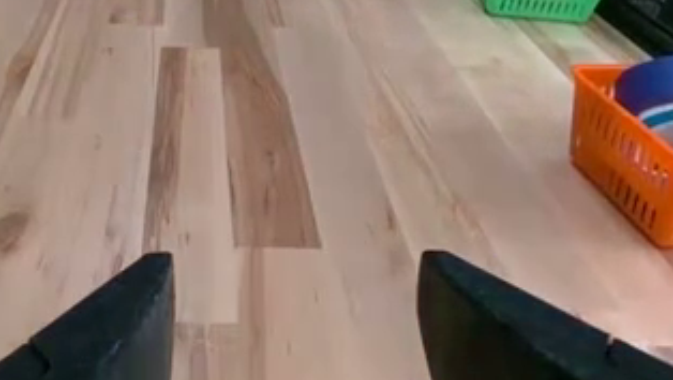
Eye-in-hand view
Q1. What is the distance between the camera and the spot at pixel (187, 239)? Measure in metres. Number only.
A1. 0.336

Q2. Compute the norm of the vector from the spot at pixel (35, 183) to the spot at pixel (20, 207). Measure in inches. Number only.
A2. 0.9

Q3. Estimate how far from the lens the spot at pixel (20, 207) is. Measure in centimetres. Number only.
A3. 33.5

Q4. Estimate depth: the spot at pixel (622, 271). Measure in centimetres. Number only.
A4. 37.0

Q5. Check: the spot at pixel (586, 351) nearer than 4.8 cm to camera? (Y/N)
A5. N

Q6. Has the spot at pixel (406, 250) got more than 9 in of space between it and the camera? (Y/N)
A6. Y

